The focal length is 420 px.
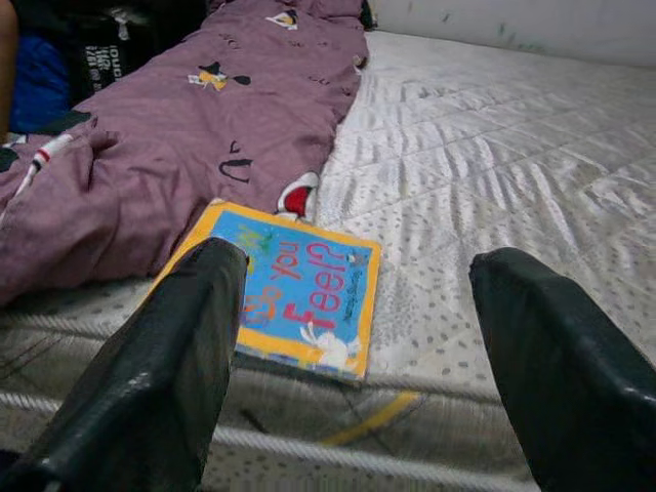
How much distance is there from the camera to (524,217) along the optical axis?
540 mm

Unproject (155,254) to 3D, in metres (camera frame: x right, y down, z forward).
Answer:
(-0.155, 0.013, 0.375)

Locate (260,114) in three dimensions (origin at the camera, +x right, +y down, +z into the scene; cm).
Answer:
(-10.4, -19.7, 65.3)

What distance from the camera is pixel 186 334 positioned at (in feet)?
0.205

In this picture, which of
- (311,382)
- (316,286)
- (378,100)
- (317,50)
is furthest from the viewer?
(317,50)

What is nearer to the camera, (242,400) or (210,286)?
(210,286)

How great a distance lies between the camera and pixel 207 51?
0.900 metres

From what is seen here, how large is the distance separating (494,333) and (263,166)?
445mm

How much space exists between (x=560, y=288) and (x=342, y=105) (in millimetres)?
728

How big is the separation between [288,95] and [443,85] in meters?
0.417

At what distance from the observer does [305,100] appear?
2.320 ft

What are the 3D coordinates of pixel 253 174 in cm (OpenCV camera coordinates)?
(-8.7, -7.7, 49.3)

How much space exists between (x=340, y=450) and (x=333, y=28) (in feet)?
3.617

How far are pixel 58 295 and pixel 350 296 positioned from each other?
24.7cm

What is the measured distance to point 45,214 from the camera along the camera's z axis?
312 millimetres

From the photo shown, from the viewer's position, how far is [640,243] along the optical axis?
51.8 cm

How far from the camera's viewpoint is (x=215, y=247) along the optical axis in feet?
0.291

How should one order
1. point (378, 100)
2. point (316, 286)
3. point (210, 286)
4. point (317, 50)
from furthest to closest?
1. point (317, 50)
2. point (378, 100)
3. point (316, 286)
4. point (210, 286)

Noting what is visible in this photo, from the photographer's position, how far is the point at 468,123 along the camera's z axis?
78.4 cm

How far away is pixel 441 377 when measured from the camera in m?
0.333

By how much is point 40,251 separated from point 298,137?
34.8 centimetres

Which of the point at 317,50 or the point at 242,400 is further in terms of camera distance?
the point at 317,50
